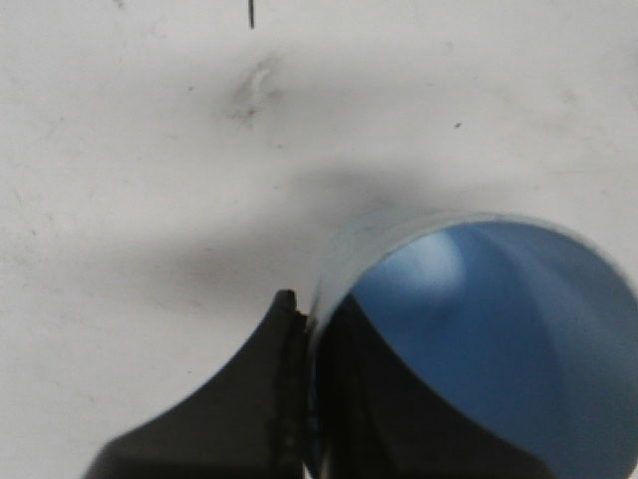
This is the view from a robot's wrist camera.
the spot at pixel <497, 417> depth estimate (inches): 6.0
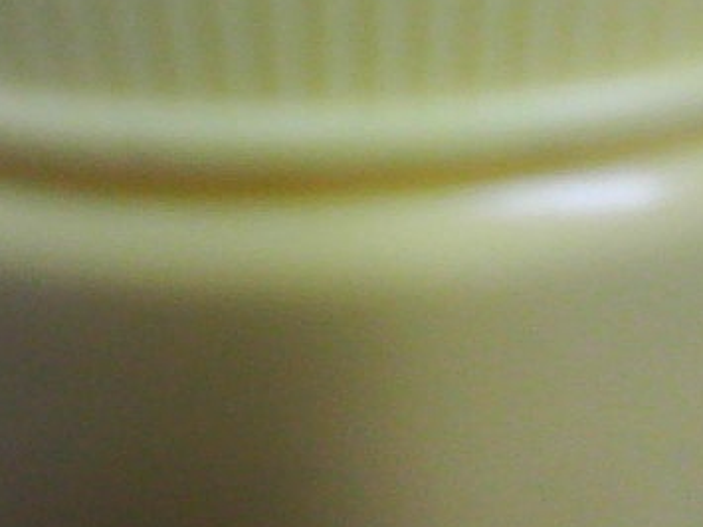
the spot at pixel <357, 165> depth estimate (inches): 2.0
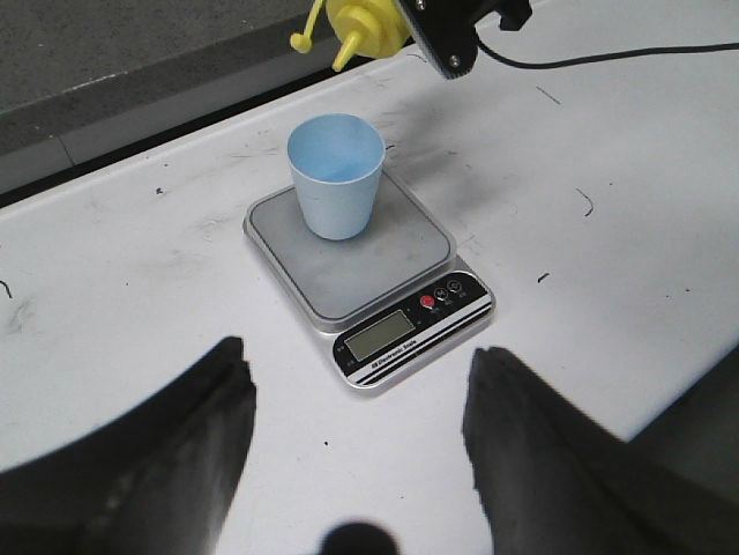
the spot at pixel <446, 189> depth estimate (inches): 22.4
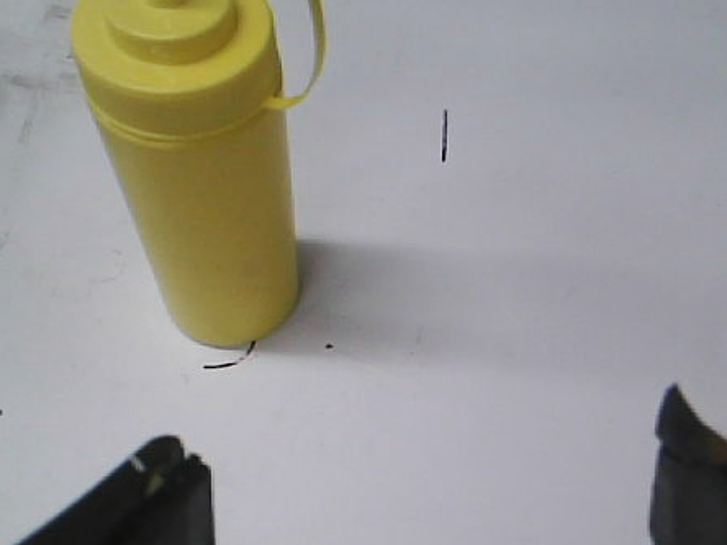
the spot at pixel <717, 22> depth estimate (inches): 19.8
